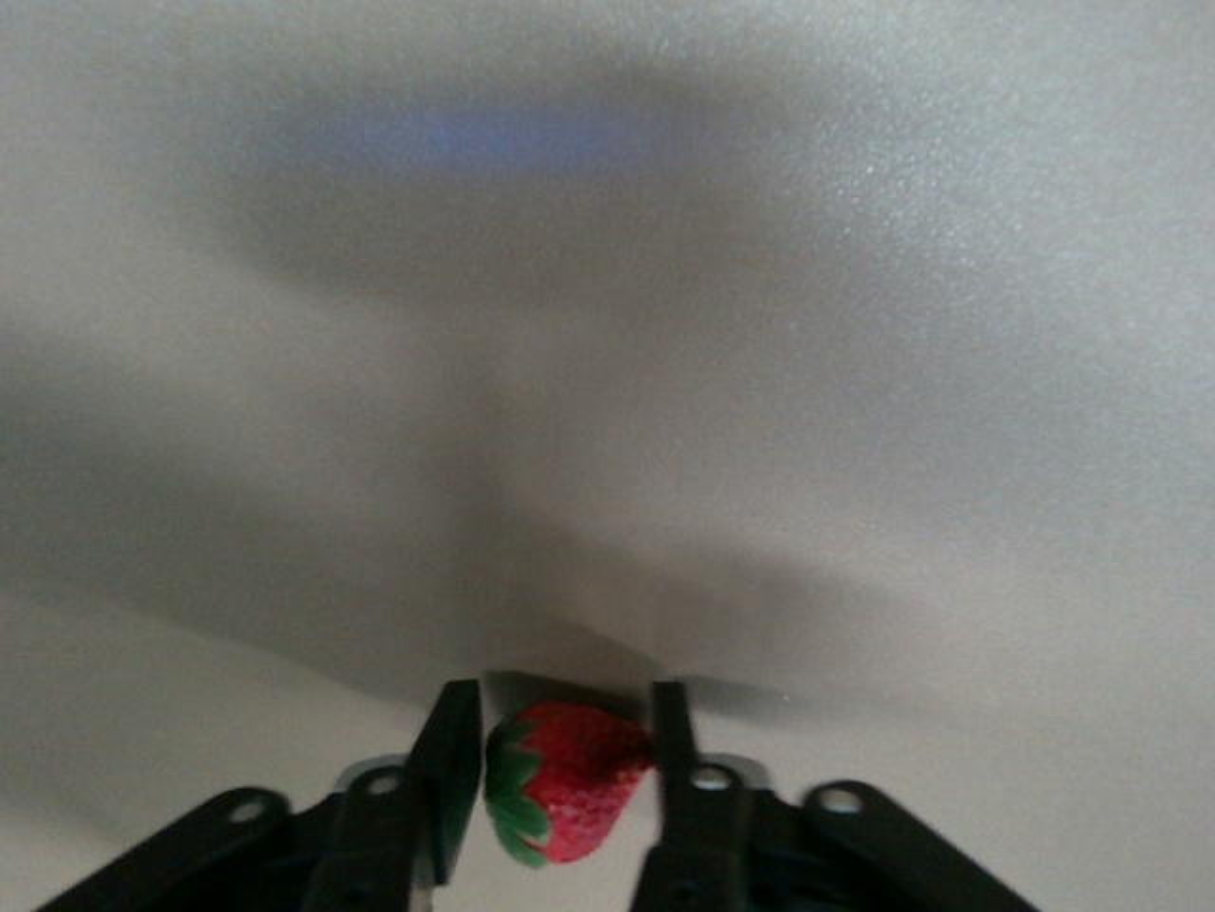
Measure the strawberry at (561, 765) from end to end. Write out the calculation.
Physical span: about 3.3 cm
Edges: (507, 850), (597, 710)
Apparent span = sqrt((597 - 507)^2 + (850 - 710)^2) = 166 px
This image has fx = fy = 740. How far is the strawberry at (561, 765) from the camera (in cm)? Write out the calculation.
Depth = focal length * physical span / apparent span = 740 * 3.3 / 166 = 14.7 cm
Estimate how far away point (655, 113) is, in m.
0.112
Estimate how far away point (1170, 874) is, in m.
0.163
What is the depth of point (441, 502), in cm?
14.3
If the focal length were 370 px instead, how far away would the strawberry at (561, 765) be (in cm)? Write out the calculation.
Depth = focal length * physical span / apparent span = 370 * 3.3 / 166 = 7.4 cm
